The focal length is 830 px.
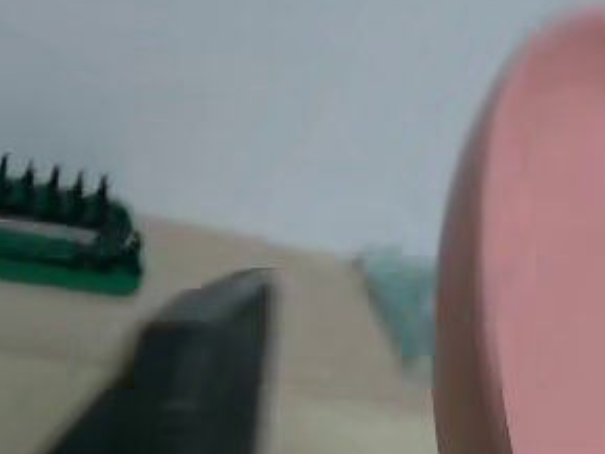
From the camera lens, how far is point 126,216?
1.946 feet

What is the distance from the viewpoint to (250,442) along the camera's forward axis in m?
0.092

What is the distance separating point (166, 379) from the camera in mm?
73

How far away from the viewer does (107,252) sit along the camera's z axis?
0.555 metres

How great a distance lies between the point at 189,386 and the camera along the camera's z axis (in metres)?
0.073

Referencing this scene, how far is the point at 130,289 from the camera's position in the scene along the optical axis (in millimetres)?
559
